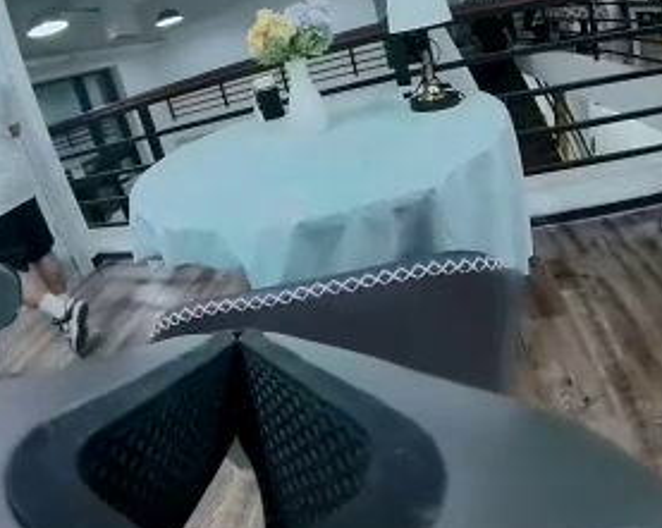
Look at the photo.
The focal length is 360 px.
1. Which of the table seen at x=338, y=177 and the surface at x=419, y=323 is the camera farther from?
the table seen at x=338, y=177
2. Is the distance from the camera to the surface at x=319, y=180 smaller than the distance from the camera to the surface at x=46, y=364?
yes
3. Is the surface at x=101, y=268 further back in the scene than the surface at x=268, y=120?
yes
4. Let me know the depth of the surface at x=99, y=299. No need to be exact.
179 centimeters
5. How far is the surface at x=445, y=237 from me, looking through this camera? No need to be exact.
60 centimeters
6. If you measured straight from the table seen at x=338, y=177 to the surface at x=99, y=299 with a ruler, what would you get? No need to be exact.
178 centimeters
